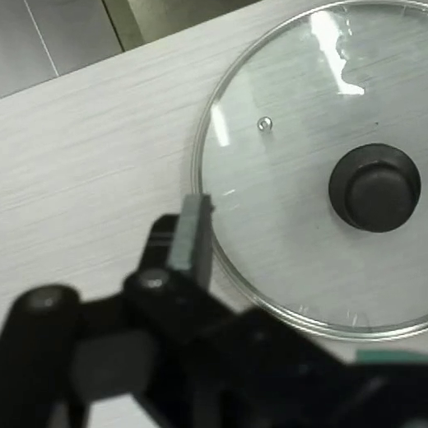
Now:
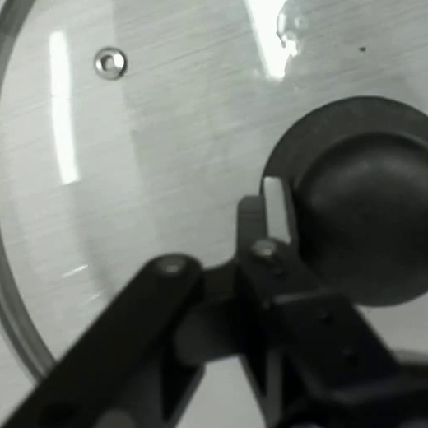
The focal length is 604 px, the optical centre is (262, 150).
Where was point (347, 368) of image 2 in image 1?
on the gripper
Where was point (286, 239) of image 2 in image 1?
on the gripper
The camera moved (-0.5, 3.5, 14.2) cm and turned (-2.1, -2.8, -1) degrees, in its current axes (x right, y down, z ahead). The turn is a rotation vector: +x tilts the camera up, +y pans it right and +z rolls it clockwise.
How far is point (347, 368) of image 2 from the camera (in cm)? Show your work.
Same point in image 1: it moves with the camera, so can't triangulate
Estimated depth ≈ 8.7 cm
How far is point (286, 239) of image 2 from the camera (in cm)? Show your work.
Same point in image 1: it moves with the camera, so can't triangulate
Estimated depth ≈ 13.1 cm
